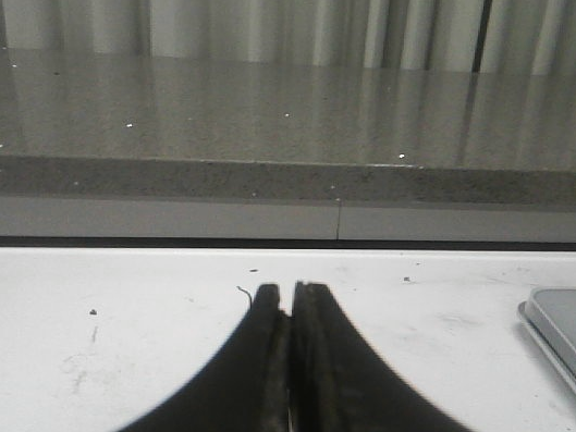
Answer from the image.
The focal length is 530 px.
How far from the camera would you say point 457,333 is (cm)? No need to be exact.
44cm

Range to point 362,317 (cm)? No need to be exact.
45cm

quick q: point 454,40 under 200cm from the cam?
yes

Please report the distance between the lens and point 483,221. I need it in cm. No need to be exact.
57cm

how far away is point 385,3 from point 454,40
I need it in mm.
157mm

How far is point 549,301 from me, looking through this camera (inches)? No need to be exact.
16in

